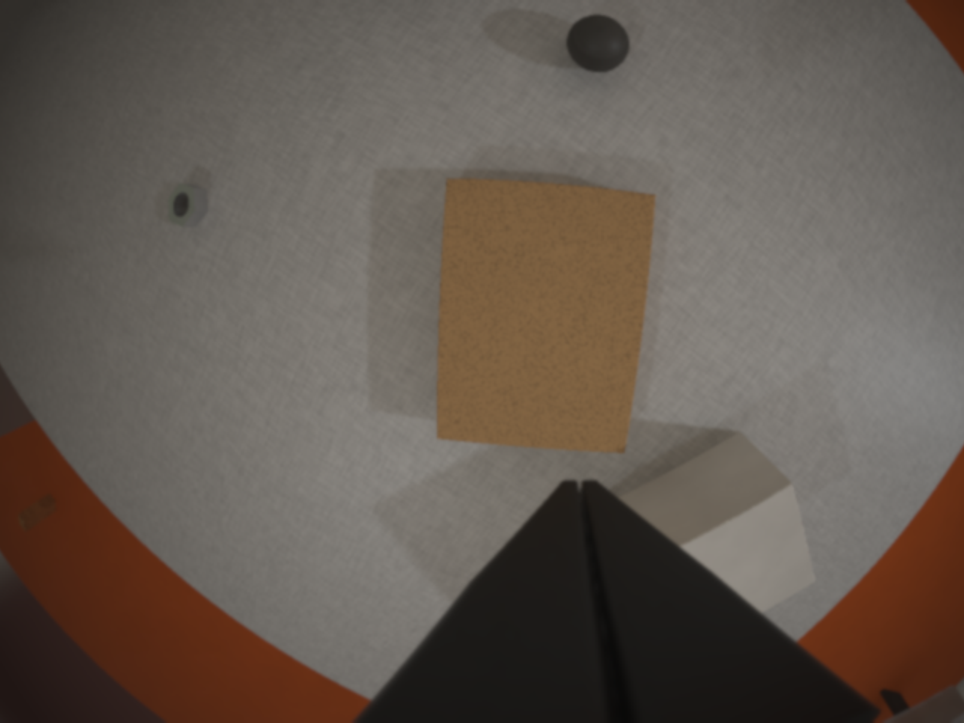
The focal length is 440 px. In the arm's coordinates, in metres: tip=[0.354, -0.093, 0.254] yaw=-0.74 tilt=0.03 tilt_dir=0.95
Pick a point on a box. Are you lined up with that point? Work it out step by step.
Box: pixel (541, 314)
Where the gripper would land: (554, 343)
Gap right in the image ≈ -0.008 m
Gap up in the image ≈ 0.018 m
Image right, in the arm's axes = (cos(yaw), sin(yaw)) = (cos(-0.74), sin(-0.74)) = (0.738, -0.674)
Image up, in the arm's axes = (-sin(yaw), cos(yaw)) = (0.674, 0.738)
Move = gap right * image right + gap up * image up = -0.008 * (0.738, -0.674) + 0.018 * (0.674, 0.738) = (0.006, 0.019) m
Goal = tip + move = (0.354, -0.093) + (0.006, 0.019) = (0.360, -0.074) m
Length of the move = sqrt(0.006^2 + 0.019^2) = 0.01992 m
Lined up (within 0.02 m)? 0.01992 < 0.02, so yes
